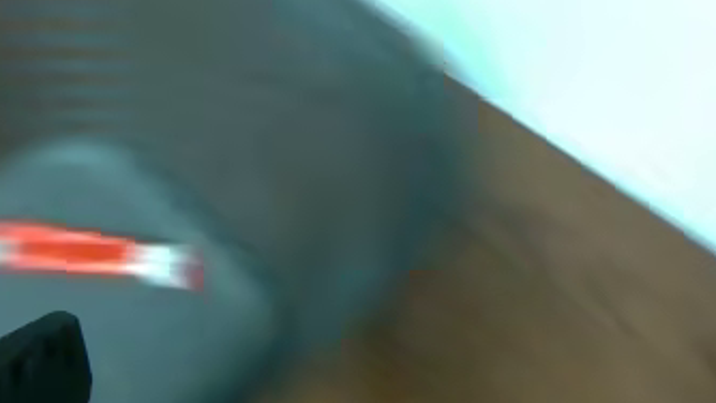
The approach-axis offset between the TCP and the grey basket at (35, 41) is 32.7cm.
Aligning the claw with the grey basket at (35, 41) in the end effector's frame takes 23.2cm to the left and 7.8cm down.
